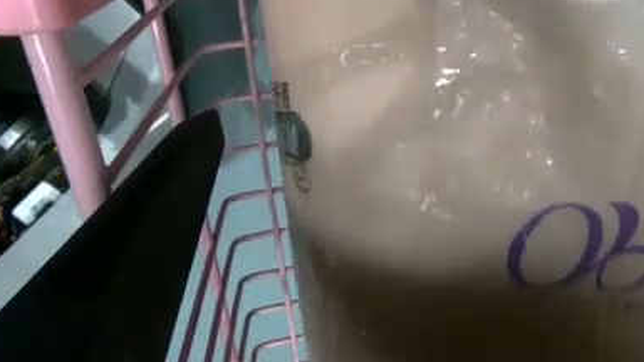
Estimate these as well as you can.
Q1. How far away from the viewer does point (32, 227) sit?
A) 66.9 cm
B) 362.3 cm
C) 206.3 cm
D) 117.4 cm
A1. A

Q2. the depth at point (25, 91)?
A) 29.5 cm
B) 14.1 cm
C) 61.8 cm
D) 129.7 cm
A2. C

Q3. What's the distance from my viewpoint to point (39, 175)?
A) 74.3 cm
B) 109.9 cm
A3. A

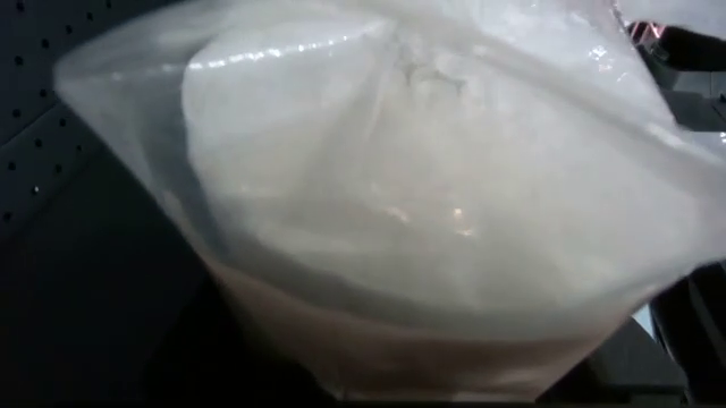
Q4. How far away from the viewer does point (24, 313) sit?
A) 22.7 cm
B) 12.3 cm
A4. A

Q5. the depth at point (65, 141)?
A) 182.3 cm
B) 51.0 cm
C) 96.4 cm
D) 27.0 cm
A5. D

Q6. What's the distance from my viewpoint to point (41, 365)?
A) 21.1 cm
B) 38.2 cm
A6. A

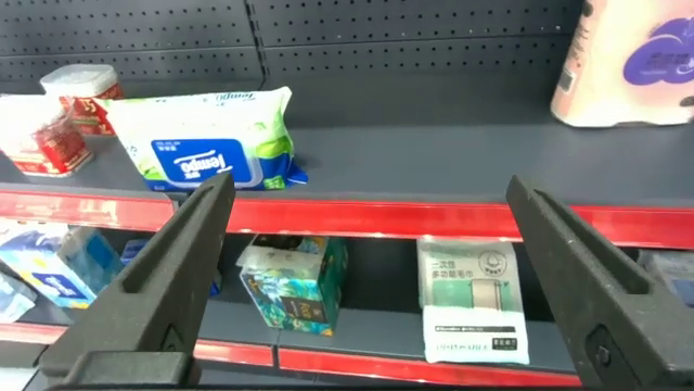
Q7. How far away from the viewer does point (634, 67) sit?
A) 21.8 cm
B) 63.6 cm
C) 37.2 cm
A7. C

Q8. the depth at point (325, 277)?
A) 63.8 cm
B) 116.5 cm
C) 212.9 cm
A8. A

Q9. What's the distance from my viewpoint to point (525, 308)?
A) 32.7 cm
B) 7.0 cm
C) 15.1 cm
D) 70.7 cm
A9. D

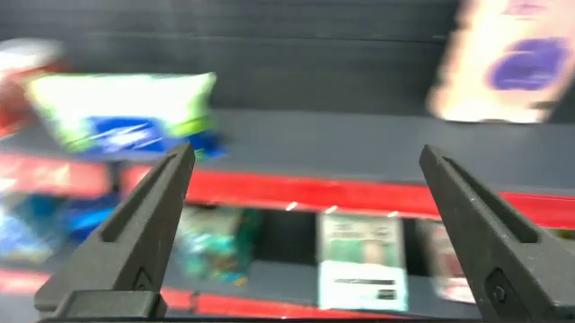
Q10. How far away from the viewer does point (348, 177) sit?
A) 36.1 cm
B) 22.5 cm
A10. A

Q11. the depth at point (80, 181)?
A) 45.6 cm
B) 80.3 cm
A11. A

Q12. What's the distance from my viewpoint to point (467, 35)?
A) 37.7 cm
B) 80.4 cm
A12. A

